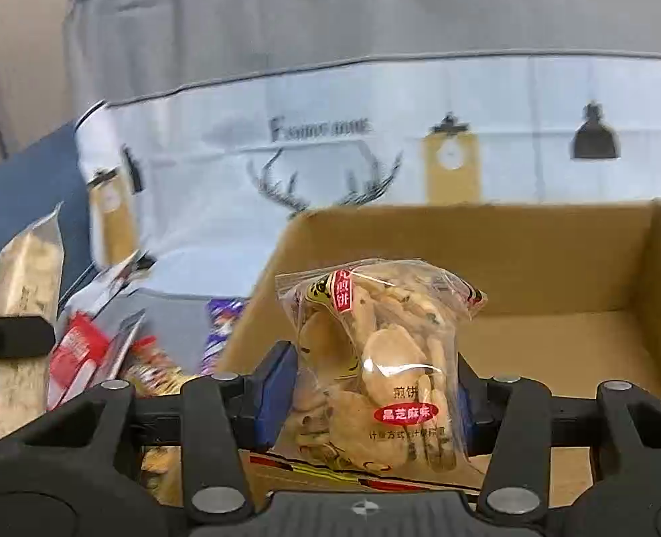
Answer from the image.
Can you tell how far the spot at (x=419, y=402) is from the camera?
10.5 cm.

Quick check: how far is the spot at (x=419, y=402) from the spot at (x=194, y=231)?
55.6 cm.

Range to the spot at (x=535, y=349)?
35.5 cm.

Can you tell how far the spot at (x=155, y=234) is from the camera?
63.7 cm.

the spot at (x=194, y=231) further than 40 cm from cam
Yep.

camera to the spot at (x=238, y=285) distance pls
53.3 cm.

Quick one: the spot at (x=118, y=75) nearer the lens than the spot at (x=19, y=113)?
Yep.

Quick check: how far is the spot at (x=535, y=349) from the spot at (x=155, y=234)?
49.1 cm.

